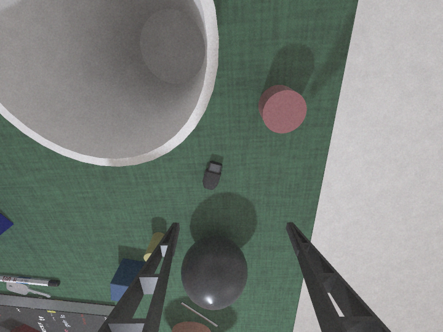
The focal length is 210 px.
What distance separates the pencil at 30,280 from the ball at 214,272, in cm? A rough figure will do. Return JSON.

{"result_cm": 27}

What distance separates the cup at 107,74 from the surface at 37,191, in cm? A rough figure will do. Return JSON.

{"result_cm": 18}

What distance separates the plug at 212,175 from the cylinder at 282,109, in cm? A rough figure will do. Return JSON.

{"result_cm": 8}

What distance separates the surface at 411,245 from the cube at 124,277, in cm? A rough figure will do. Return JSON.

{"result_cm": 172}

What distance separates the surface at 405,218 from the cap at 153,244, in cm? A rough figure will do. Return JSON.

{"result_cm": 152}

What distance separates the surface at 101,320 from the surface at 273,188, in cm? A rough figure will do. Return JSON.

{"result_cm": 32}

